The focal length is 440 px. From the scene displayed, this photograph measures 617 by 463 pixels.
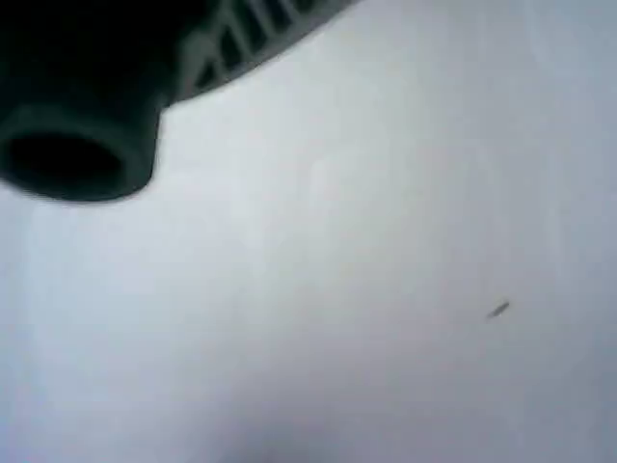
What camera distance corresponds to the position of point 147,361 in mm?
263

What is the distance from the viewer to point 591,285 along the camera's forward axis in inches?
9.73

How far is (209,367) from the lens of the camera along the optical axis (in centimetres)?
26.2

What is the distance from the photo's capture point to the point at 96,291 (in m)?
0.26

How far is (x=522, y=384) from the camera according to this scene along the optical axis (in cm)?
25.4

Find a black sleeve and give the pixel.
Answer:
(72, 155)

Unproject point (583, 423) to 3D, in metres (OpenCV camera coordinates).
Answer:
(0.163, 0.115, 0.253)

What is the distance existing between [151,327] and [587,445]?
26.5 centimetres

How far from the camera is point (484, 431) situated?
10.10 inches

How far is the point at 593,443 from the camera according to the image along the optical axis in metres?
0.25

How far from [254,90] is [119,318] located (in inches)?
6.14

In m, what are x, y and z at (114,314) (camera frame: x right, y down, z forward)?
(-0.112, 0.054, 0.261)

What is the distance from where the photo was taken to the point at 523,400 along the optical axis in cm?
25.4
